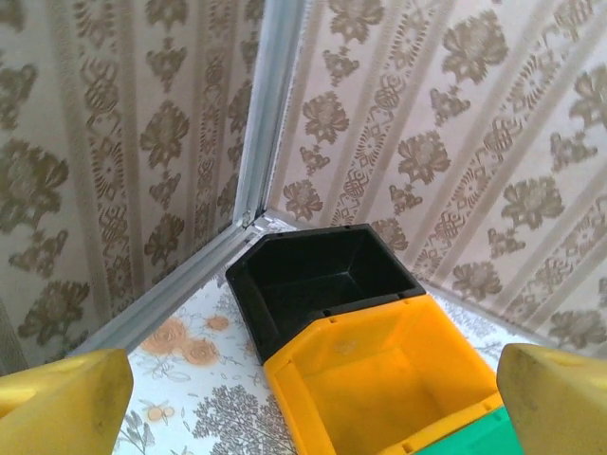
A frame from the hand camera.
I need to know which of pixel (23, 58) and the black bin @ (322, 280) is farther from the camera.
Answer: black bin @ (322, 280)
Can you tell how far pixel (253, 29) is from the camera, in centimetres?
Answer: 42.7
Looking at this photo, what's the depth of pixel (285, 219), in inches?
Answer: 23.1
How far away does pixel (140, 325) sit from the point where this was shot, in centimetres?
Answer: 37.2
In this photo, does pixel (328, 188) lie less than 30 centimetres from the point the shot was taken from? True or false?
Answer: False
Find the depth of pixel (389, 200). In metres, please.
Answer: 0.523
